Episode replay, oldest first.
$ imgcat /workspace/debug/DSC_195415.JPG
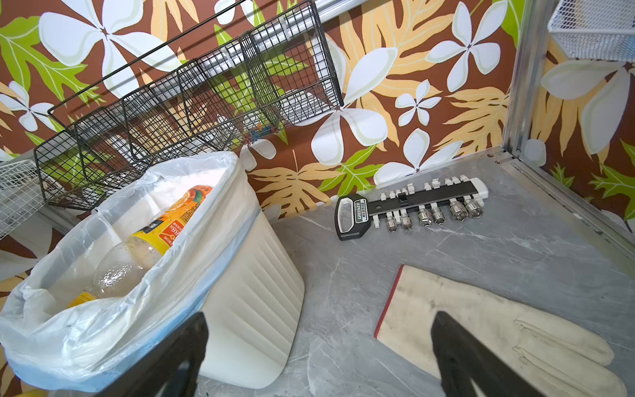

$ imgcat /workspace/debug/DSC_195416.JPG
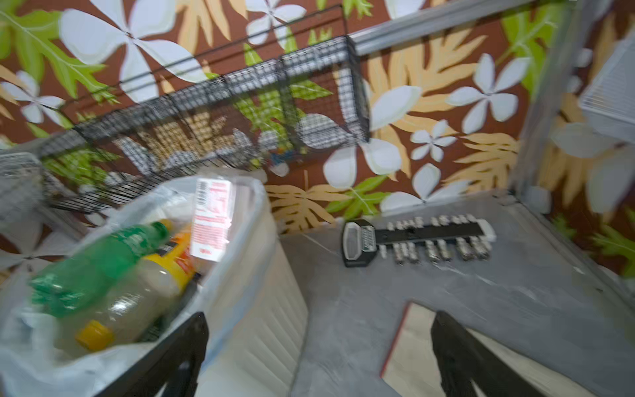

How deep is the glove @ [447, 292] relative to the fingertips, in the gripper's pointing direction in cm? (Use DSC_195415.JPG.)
Approximately 18.4 centimetres.
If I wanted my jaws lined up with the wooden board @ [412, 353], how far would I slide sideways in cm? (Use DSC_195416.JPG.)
Right: 15.5 centimetres.
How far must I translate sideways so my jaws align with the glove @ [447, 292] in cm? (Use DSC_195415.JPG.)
Right: 20.6 centimetres.
